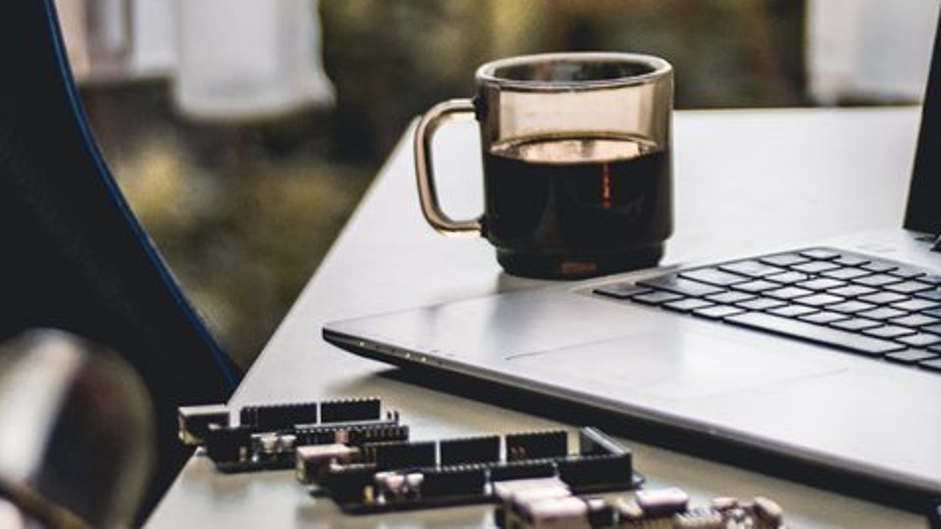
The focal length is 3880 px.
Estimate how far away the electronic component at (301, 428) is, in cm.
143.5
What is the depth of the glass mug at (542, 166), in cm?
169.7
